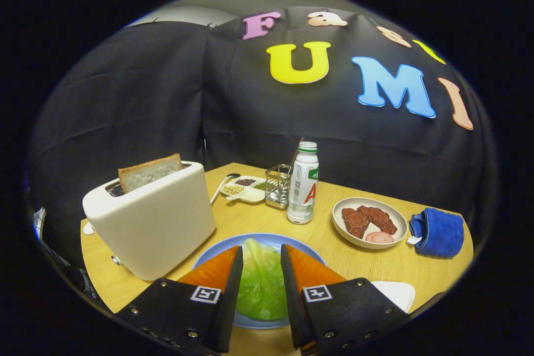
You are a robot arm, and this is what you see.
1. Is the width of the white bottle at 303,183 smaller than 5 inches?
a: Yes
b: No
a
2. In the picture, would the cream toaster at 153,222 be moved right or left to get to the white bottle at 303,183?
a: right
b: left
a
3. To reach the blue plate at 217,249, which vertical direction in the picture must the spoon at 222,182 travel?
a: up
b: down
b
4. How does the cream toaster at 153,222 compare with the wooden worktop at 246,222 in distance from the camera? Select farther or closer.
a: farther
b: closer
b
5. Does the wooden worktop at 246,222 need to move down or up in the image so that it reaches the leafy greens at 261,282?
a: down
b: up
a
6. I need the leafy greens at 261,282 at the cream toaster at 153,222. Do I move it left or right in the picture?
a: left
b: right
a
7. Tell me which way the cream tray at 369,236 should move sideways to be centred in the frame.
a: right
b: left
b
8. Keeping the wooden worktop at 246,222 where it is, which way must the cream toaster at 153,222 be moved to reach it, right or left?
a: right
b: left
a
